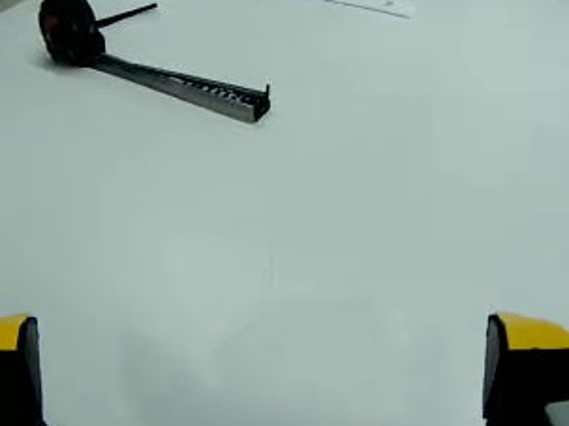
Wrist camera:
- the tape measure at (66, 27) z-depth: 14 inches
- depth of point (369, 413): 7 inches
- which farther point (284, 209) or point (457, 134): point (457, 134)
- estimated depth of point (76, 145): 12 inches
- camera range to point (263, 132): 12 inches
- camera range to point (271, 100): 14 inches
- range point (504, 77) to point (457, 134): 6 inches
